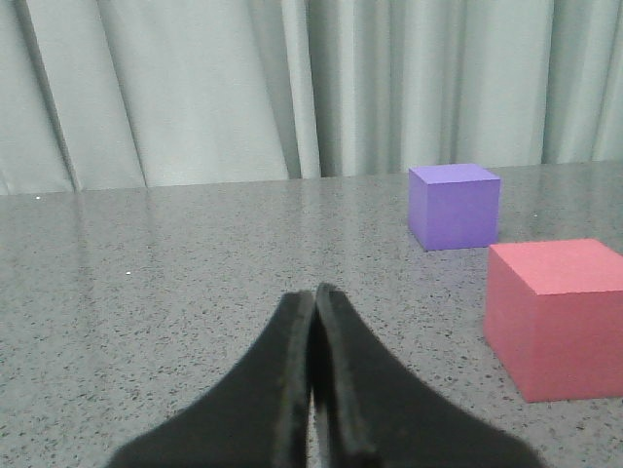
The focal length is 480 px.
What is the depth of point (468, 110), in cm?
66.9
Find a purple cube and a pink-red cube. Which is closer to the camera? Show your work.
Purple cube: pixel (455, 205), depth ≈ 39.5 cm
Pink-red cube: pixel (557, 316), depth ≈ 21.8 cm
Depths: 21.8 < 39.5
Answer: pink-red cube
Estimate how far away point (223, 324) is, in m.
0.315
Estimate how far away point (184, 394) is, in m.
0.252
